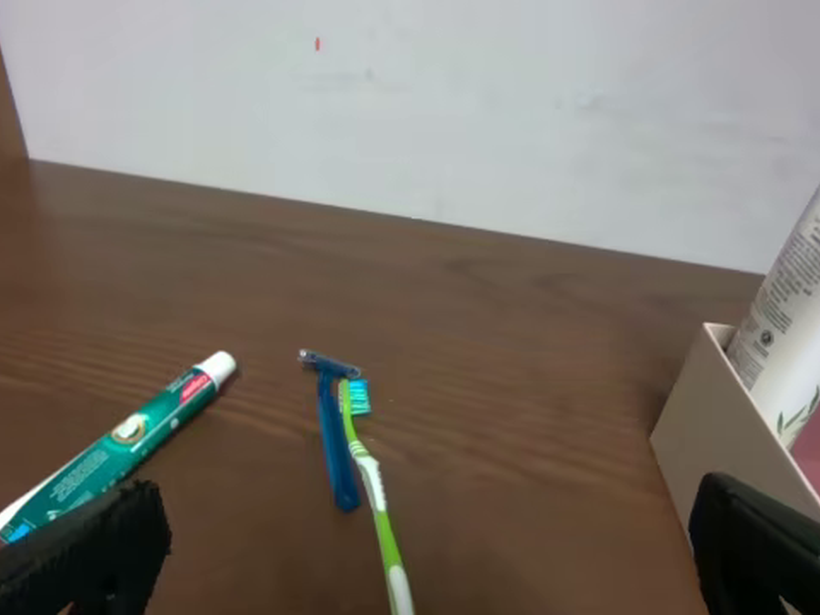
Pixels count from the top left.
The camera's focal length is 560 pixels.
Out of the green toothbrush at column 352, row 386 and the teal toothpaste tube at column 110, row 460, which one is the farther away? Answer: the green toothbrush
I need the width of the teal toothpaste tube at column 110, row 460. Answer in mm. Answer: 24 mm
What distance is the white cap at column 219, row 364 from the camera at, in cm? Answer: 34.7 cm
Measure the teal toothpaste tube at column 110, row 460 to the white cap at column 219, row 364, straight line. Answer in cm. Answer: 8.4 cm
